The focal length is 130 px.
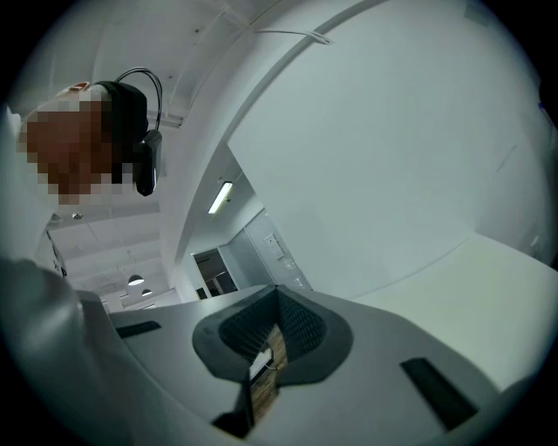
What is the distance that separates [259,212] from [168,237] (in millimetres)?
2460

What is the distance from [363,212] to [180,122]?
251.8cm

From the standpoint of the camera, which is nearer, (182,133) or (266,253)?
(182,133)

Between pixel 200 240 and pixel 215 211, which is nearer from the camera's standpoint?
pixel 215 211

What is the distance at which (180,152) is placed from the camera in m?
1.552

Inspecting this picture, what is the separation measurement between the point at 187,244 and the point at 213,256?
2259 mm

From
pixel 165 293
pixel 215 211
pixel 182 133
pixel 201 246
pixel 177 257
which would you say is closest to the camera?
pixel 182 133

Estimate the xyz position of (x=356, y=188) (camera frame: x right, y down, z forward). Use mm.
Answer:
(348, -151, 529)

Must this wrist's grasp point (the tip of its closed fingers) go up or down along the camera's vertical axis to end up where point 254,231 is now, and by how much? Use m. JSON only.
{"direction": "down", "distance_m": 0.216}

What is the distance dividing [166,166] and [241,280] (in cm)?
413.0

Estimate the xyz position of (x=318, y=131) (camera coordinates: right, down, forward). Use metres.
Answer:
(0.203, -0.458, 0.573)

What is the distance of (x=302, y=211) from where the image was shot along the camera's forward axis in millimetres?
700

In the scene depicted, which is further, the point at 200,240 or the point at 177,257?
the point at 200,240

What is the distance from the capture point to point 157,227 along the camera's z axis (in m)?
3.564

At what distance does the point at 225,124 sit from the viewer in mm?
882

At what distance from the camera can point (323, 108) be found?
52.8cm

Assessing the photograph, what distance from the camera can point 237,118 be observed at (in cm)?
83.9

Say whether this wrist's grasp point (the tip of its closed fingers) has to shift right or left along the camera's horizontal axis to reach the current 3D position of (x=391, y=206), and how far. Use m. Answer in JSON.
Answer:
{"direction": "right", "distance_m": 0.483}

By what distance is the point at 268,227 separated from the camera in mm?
3522

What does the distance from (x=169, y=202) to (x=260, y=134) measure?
2.478 m

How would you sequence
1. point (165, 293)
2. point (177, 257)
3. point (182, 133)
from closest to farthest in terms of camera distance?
1. point (182, 133)
2. point (177, 257)
3. point (165, 293)

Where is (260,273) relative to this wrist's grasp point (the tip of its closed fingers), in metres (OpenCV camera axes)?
(-0.584, 1.594, 3.958)

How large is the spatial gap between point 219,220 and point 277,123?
178.47 inches

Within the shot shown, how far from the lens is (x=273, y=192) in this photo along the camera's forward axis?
79.4 cm

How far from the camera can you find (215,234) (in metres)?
4.442

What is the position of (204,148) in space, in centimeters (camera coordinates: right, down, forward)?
(-73.9, -73.7, 110.8)

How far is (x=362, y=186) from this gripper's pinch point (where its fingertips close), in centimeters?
59.3
